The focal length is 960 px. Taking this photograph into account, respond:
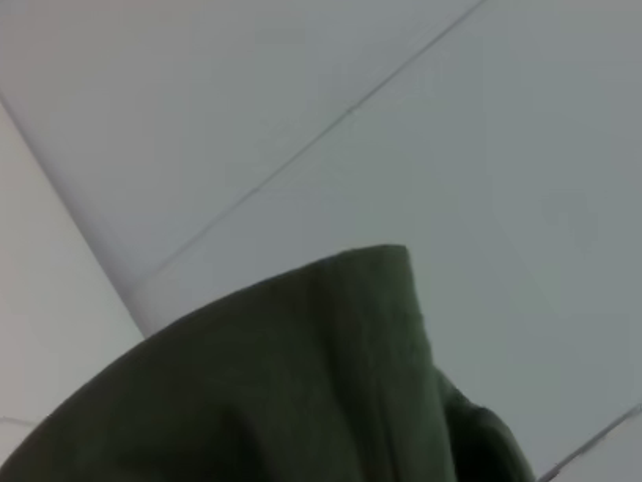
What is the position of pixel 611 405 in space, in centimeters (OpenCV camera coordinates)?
(22.7, 12.9, 74.2)

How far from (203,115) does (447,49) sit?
244 millimetres

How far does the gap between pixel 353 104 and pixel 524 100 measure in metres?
0.156

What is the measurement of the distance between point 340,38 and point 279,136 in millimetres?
108

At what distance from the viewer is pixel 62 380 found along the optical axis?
685mm

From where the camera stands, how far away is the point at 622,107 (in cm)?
80.5

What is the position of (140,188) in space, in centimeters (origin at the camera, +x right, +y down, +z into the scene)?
(-17.6, -5.1, 95.1)

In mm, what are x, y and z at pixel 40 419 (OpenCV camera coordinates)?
(-179, 115, 615)

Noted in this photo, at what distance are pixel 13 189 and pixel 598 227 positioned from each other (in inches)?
20.50

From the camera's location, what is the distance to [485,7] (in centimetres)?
87.4

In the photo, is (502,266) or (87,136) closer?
(502,266)

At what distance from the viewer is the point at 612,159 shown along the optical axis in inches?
31.29

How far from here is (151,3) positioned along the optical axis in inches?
39.38

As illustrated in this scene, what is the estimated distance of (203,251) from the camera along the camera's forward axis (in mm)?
907

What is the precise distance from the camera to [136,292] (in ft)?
3.029

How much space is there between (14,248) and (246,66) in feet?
0.952

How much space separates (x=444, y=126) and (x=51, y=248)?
0.366m

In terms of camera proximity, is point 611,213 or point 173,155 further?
point 173,155

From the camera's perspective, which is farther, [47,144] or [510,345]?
[47,144]

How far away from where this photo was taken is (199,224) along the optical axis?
91.6 cm

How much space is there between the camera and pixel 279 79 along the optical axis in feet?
3.034
